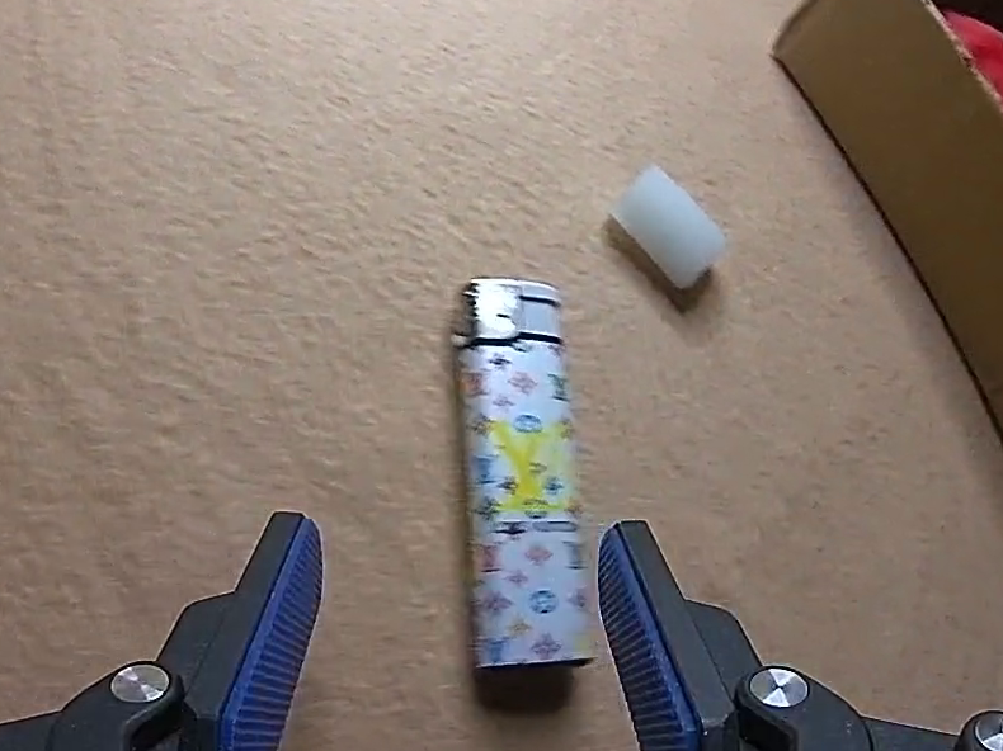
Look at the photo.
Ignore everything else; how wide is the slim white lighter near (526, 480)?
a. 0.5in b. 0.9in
b. 0.9in

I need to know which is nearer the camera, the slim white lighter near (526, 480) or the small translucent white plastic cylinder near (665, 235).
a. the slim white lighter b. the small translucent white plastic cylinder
a. the slim white lighter

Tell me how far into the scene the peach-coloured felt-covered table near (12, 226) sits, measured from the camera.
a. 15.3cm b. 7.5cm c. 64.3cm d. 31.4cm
a. 15.3cm

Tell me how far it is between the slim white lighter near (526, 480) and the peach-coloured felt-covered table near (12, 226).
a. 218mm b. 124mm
b. 124mm

